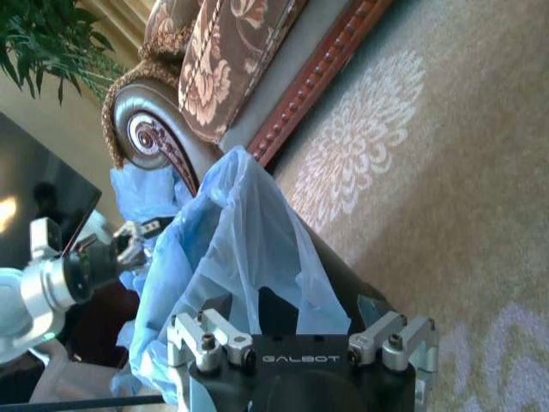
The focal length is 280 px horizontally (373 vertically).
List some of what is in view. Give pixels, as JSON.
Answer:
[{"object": "bag", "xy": [232, 233]}, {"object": "black bin wall", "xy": [343, 275]}]

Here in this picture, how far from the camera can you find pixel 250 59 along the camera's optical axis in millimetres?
779

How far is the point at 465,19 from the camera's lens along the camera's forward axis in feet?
1.849

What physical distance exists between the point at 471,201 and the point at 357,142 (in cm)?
36.4

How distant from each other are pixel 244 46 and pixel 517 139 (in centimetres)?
63.2

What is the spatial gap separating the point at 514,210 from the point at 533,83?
0.154m

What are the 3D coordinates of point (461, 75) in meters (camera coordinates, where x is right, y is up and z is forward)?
(0.331, 0.182, 0.496)

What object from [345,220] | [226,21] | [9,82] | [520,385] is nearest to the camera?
[520,385]

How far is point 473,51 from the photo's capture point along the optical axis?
500 millimetres

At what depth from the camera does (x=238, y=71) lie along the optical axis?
2.623 ft

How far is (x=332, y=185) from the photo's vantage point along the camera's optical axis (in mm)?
718

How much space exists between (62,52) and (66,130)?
0.540 metres

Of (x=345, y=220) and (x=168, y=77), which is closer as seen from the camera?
(x=345, y=220)

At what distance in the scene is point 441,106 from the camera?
0.506 meters

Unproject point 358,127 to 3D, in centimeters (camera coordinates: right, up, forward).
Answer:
(21.6, 16.8, 74.5)

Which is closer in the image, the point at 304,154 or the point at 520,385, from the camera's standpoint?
the point at 520,385

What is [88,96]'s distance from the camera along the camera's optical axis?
2.188 meters

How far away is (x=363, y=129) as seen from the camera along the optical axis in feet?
2.346
